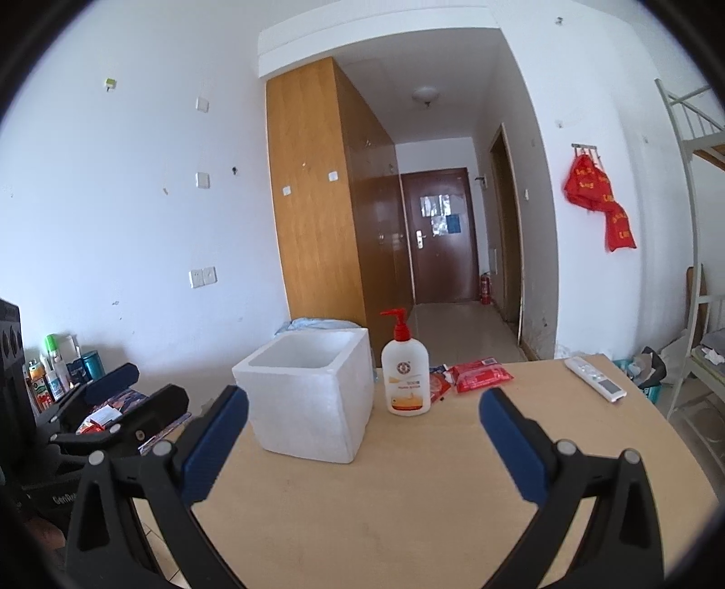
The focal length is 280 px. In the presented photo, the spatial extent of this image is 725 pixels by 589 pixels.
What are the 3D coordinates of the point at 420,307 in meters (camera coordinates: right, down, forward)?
(0.859, -0.019, 4.138)

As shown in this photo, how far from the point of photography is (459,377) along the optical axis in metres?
0.533

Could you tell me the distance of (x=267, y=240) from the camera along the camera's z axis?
5.886 ft

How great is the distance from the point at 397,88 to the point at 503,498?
2.975 m

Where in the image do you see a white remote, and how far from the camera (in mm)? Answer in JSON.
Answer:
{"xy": [595, 377], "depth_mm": 405}

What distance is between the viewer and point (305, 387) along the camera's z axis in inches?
13.71

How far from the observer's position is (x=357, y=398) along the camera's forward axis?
416 mm

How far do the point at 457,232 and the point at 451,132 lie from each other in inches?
60.40

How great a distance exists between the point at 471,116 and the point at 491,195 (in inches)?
42.40

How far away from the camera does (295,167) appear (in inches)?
68.47

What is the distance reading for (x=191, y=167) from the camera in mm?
1119

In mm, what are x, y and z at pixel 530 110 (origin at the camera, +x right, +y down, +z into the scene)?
(1059, -1251, 1175)

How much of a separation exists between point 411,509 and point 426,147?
4.431m

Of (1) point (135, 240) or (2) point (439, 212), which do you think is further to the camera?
(2) point (439, 212)

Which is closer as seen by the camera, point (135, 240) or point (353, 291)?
point (135, 240)

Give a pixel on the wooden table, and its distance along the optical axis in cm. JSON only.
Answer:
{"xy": [408, 499], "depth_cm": 29.4}

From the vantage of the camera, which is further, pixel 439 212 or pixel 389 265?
pixel 439 212

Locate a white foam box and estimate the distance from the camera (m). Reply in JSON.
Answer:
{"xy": [313, 394], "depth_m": 0.349}

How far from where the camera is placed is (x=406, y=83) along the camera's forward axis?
1948 millimetres

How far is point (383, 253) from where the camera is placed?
8.075ft
